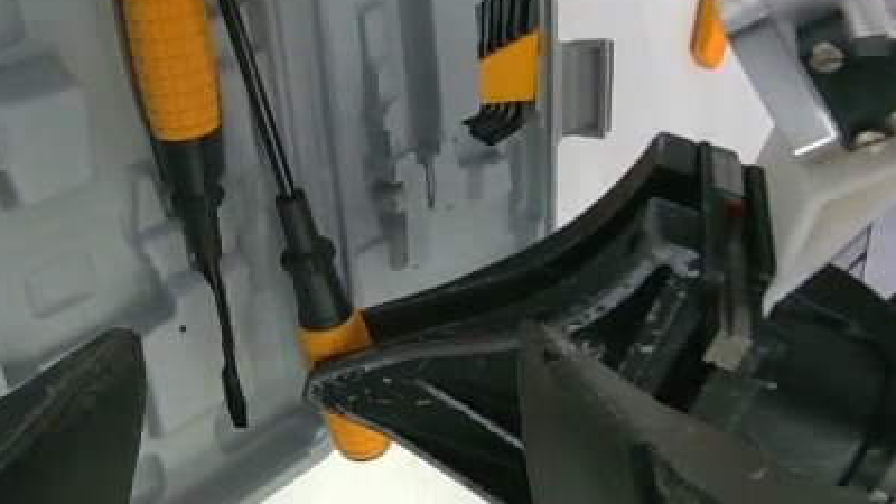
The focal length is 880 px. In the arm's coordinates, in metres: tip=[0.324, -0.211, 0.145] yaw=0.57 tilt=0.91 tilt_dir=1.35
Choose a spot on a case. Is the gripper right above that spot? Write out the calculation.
Case: at (21, 124)
Going straight down, the gripper lands at: (20, 208)
Offset right in the image ≈ -0.002 m
Offset up in the image ≈ 0.025 m
Image right, in the arm's axes = (cos(yaw), sin(yaw)) = (cos(0.57), sin(0.57)) = (0.842, 0.540)
Image up, in the arm's axes = (-sin(yaw), cos(yaw)) = (-0.540, 0.842)
Move = offset right * image right + offset up * image up = -0.002 * (0.842, 0.540) + 0.025 * (-0.540, 0.842) = (-0.015, 0.020) m
Goal = tip + move = (0.324, -0.211) + (-0.015, 0.020) = (0.309, -0.191) m
Length of the move = sqrt((-0.015)^2 + 0.020^2) = 0.025 m
Lined up (within 0.02 m)? 0.025 >= 0.02, so no
